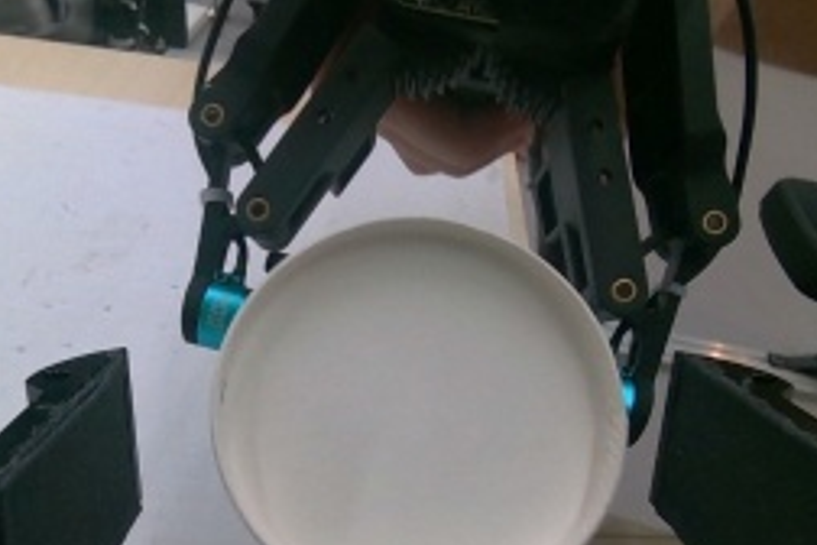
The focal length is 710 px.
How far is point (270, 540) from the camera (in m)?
0.09
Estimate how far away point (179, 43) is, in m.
1.76
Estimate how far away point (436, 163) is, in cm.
20.2
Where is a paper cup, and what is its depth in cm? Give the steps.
Position in the image: (416, 410)
Edge pixels: (238, 508), (598, 329)
Span in pixels = sqrt((598 - 238)**2 + (508 - 329)**2) = 402 px
True span ~ 5.1 cm
Depth = focal length * true span / span in pixels = 710 * 5.1 / 402 = 9.0 cm
